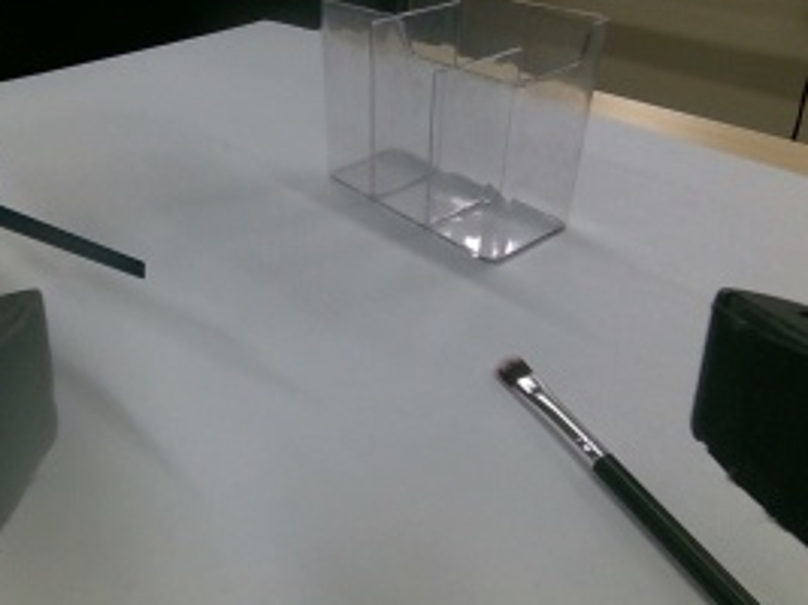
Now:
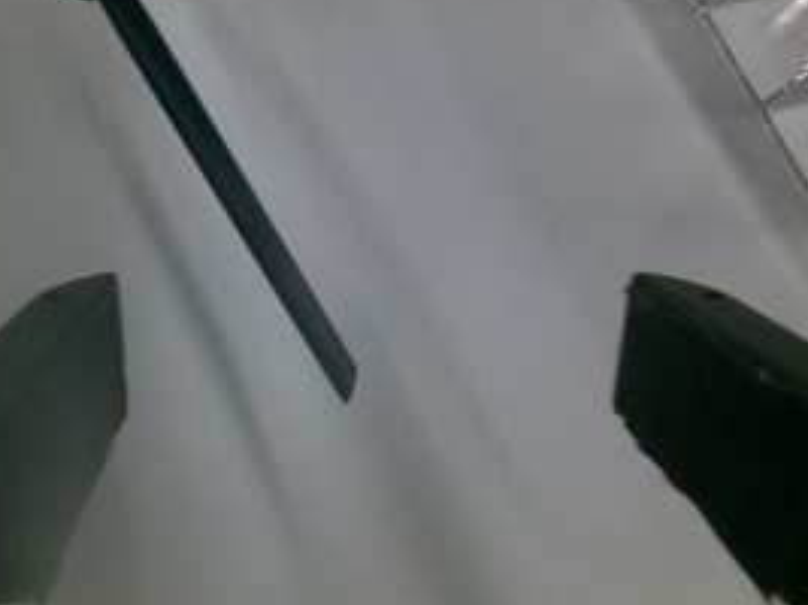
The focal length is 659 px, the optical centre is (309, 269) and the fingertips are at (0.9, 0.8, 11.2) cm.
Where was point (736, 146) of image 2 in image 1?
[420, 248]
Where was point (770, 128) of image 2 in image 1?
[436, 235]
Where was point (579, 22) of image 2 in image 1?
[304, 223]
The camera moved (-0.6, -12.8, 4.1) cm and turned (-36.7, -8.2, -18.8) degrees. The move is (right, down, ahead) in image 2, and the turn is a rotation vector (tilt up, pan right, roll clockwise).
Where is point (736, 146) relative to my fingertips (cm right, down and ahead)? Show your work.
Match in image 1: (420, 248)
Lens distortion: small
Without the rotation = (420, 248) rotated by (36.7, 8.2, 18.8) degrees = (649, -183)
Disparity in y = -183 - 146 = -329 px
Pixels from centre = -183 - 269 = -452 px
Depth = (focal length * move down - pixels from centre * move ahead) / disparity = (659 * (-12.8) - (-452) * 4.1) / (-329) = (-8435.2 - (-1853.2)) / (-329) = -6582 / (-329) = 20.0 cm
Right of the camera ≈ 13.1 cm
Down from the camera ≈ -3.8 cm
Offset = (right, down, depth) - fingertips = (13.1, -3.8, 20.0) - (0.9, 0.8, 11.2) = (12.2, -4.6, 8.8) cm
Would the fingertips close on that exact spot? no
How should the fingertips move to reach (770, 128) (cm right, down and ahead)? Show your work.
Match in image 1: (436, 235)
Lens distortion: small
Without the rotation = (436, 235) rotated by (36.7, 8.2, 18.8) degrees = (679, -197)
Disparity in y = -197 - 128 = -325 px
Pixels from centre = -197 - 269 = -466 px
Depth = (focal length * move down - pixels from centre * move ahead) / disparity = (659 * (-12.8) - (-466) * 4.1) / (-325) = (-8435.2 - (-1910.6)) / (-325) = -6524.6 / (-325) = 20.1 cm
Right of the camera ≈ 14.2 cm
Down from the camera ≈ -4.4 cm
Offset = (right, down, depth) - fingertips = (14.2, -4.4, 20.1) - (0.9, 0.8, 11.2) = (13.3, -5.2, 8.9) cm
Would the fingertips close on that exact spot? no
